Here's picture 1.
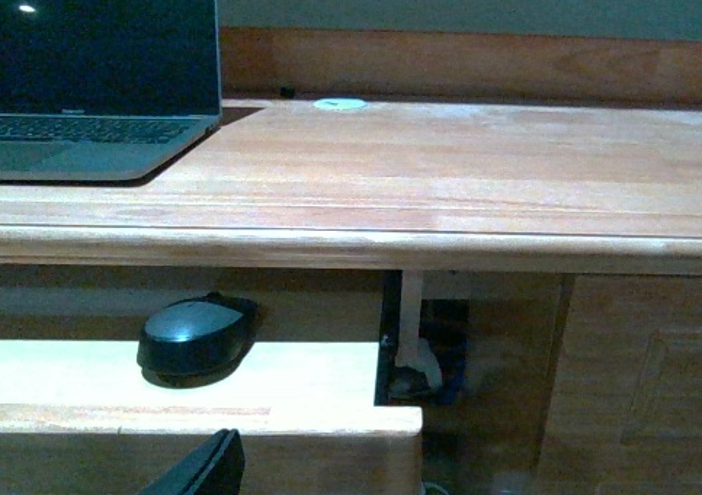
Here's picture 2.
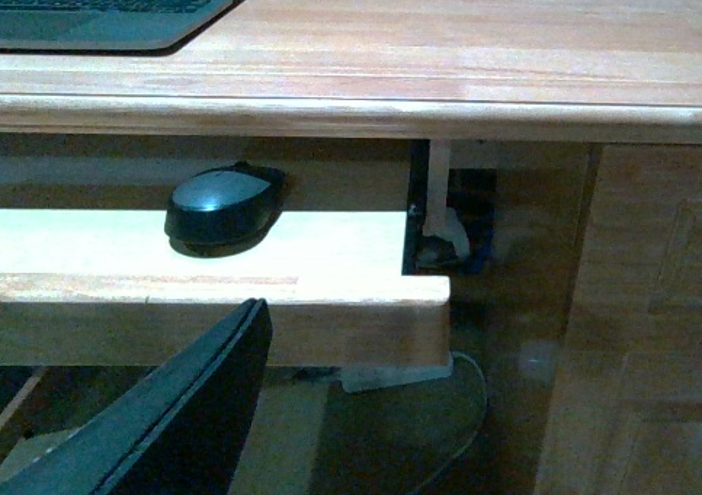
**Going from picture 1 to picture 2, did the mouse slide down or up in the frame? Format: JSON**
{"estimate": "up"}

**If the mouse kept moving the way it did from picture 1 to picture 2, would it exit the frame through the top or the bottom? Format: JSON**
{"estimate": "the top"}

